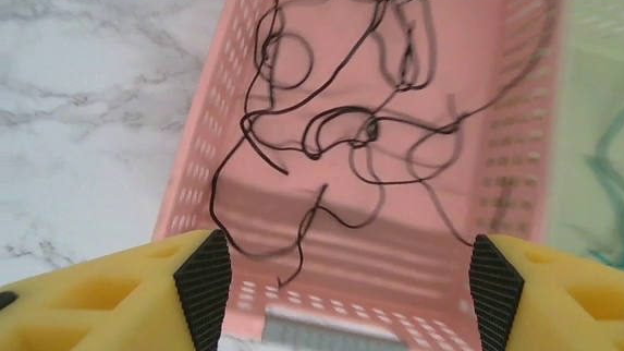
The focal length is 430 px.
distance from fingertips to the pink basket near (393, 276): 23.2 cm
